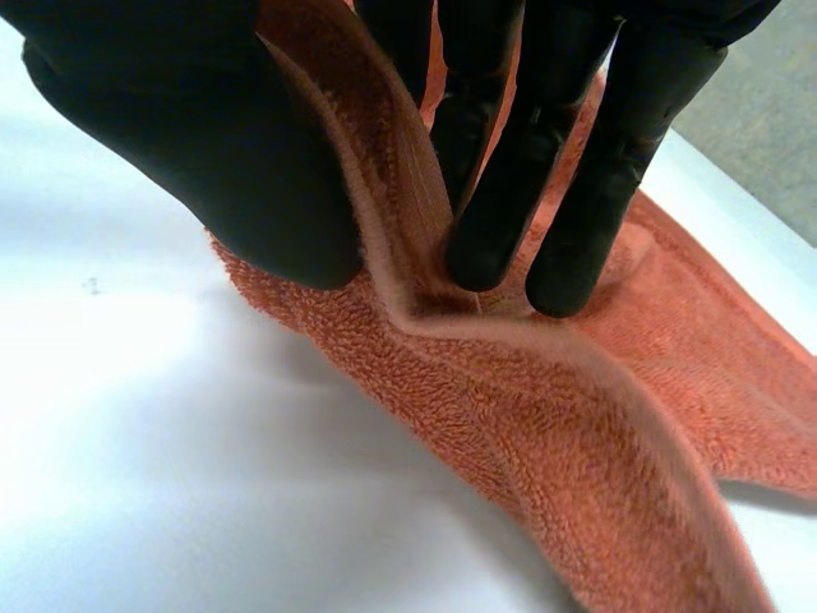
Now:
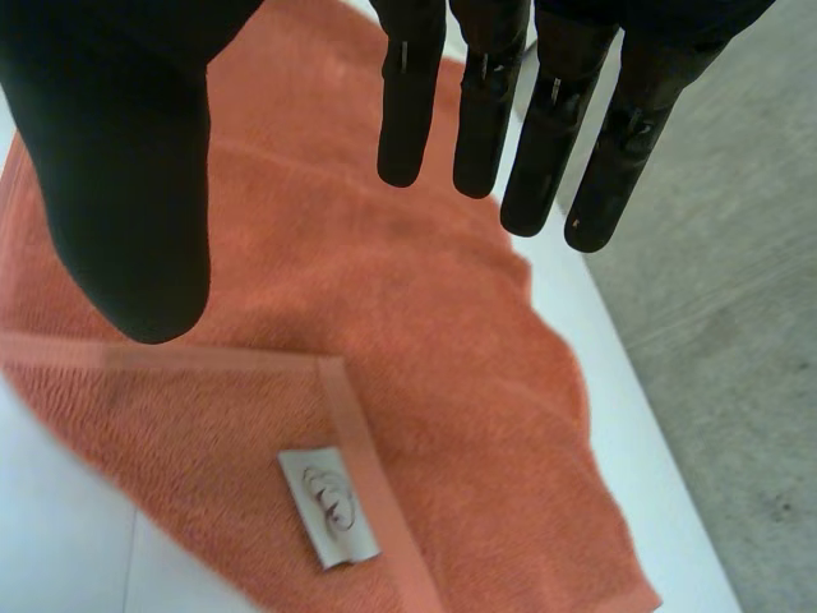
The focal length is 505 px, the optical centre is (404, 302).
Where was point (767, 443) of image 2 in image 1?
out of view
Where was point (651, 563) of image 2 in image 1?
out of view
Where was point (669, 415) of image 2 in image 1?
out of view
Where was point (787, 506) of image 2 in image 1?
out of view
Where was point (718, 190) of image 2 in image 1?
out of view
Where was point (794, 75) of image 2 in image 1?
out of view
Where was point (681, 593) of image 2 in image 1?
out of view
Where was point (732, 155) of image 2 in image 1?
out of view
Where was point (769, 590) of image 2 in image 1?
out of view
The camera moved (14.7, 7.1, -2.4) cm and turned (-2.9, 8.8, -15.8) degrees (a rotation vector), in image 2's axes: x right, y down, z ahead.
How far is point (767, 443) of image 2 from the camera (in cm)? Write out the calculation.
Match in image 1: out of view, so can't triangulate
Depth ≈ 49.1 cm
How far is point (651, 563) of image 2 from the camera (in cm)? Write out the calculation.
Match in image 1: out of view, so can't triangulate
Depth ≈ 40.7 cm
